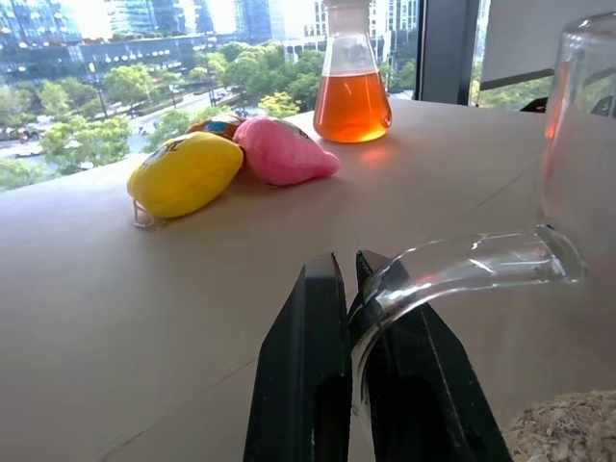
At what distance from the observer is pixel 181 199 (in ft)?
1.00

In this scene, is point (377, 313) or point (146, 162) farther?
point (146, 162)

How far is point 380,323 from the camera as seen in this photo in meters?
0.07

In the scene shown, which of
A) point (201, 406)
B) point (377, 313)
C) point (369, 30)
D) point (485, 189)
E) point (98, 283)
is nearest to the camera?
point (377, 313)

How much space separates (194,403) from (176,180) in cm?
19.4

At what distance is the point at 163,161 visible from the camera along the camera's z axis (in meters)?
0.30

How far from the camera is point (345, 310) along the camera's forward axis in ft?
0.24

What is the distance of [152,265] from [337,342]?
215 millimetres

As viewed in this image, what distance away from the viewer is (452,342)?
69 mm

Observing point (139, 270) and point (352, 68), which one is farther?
point (352, 68)

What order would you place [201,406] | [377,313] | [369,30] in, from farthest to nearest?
[369,30], [201,406], [377,313]

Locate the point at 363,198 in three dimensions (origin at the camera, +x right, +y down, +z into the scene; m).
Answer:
(0.044, -0.027, 0.321)

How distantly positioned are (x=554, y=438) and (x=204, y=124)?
1.208 feet

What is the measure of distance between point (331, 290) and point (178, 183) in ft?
0.83

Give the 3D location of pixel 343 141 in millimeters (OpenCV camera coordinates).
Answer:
(41, -110, 474)

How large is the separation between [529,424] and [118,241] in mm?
275

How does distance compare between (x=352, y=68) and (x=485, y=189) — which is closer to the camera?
(x=485, y=189)

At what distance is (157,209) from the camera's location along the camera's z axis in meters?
0.30

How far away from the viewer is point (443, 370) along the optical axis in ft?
0.21

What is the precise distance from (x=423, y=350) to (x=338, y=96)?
1.409 feet

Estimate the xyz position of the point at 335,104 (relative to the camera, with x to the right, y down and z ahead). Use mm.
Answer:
(31, -150, 461)

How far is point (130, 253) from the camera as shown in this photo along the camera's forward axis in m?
0.27

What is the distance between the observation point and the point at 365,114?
461 mm
